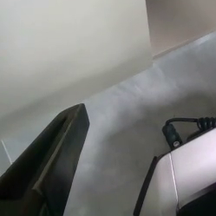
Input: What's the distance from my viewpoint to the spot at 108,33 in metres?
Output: approx. 0.386 metres
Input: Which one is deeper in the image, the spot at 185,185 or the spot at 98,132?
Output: the spot at 98,132
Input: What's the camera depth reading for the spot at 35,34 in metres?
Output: approx. 0.318 metres
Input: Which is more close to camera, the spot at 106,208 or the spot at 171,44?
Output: the spot at 171,44
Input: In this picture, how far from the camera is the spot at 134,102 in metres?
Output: approx. 0.746 metres
